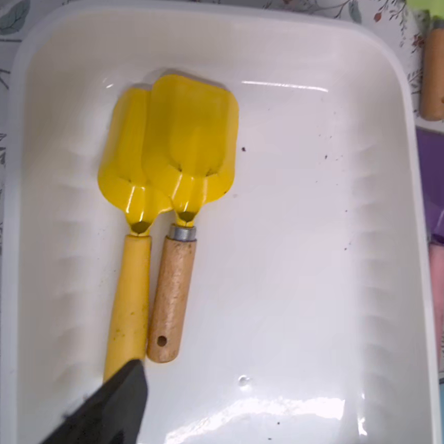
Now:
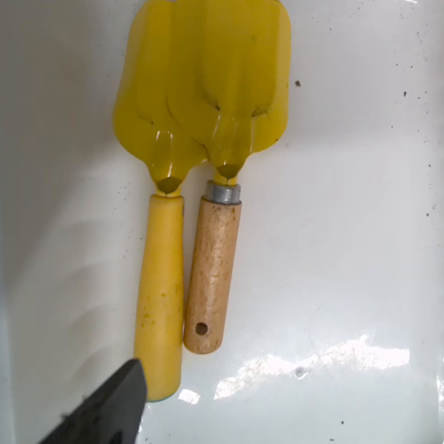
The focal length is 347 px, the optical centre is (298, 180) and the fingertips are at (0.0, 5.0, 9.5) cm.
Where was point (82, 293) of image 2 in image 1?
[64, 315]
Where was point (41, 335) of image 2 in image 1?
[35, 343]
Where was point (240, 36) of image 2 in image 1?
[199, 116]
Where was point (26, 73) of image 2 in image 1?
[39, 146]
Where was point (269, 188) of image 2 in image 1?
[220, 229]
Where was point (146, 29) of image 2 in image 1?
[127, 110]
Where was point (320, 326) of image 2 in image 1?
[258, 340]
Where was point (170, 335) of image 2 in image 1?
[136, 347]
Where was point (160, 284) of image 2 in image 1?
[130, 305]
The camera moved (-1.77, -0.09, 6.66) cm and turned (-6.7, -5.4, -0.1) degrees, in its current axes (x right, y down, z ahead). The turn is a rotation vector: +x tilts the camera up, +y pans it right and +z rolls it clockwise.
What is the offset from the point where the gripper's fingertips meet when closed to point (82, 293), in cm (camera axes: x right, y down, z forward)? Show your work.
Match in image 1: (64, 315)
Lens distortion: small
Without the rotation = (64, 315) rotated by (6.7, 5.4, 0.1) degrees = (116, 264)
Shift in x = 116 - 82 = 34 px
Pixels from centre = 116 - 298 = -182 px
Depth = (focal length * move right - pixels from centre * move ahead) / shift = (347 * (-1.77) - (-182) * 6.66) / 34 = (-614.19 - (-1212.12)) / 34 = 597.93 / 34 = 17.6 cm
Right of the camera: about -11.0 cm
Down from the camera: about 5.4 cm
Offset = (right, down, depth) - fingertips = (-11.0, 5.4, 17.6) - (0.0, 5.0, 9.5) = (-11.0, 0.4, 8.1) cm
Would the fingertips close on that exact spot? no
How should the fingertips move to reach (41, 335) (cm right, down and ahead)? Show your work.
Match in image 1: (35, 343)
Lens distortion: small
Without the rotation = (35, 343) rotated by (6.7, 5.4, 0.1) degrees = (93, 287)
Shift in x = 93 - 41 = 52 px
Pixels from centre = 93 - 298 = -205 px
Depth = (focal length * move right - pixels from centre * move ahead) / shift = (347 * (-1.77) - (-205) * 6.66) / 52 = (-614.19 - (-1365.3)) / 52 = 751.11 / 52 = 14.4 cm
Right of the camera: about -10.7 cm
Down from the camera: about 6.1 cm
Offset = (right, down, depth) - fingertips = (-10.7, 6.1, 14.4) - (0.0, 5.0, 9.5) = (-10.7, 1.1, 4.9) cm
Would the fingertips close on that exact spot? no
